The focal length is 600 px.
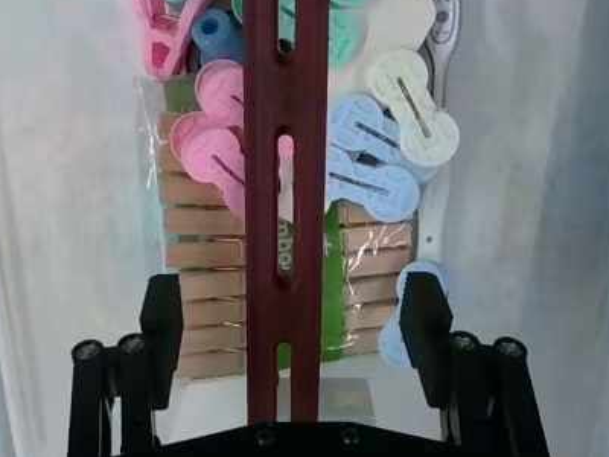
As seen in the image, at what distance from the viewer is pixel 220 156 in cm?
26.0

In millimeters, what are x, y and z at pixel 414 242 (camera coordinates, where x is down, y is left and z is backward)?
(7, -56, -311)

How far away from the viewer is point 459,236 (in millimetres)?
313

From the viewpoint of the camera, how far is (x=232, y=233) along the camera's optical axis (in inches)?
11.33

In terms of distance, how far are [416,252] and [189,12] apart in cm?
16.1

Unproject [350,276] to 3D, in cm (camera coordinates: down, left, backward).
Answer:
(2.5, -2.3, -31.1)

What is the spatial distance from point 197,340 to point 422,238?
0.125 metres

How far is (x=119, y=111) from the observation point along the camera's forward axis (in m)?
0.295

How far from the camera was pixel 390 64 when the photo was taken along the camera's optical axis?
264 mm

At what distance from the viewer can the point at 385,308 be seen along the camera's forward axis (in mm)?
318

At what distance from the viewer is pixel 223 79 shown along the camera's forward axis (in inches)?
9.94

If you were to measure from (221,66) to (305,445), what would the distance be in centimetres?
18.3

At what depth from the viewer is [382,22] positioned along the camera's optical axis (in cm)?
26.3

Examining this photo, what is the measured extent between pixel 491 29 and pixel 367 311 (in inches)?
5.84

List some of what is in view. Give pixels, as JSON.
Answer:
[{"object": "long reddish-brown bar handle", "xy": [285, 96]}]
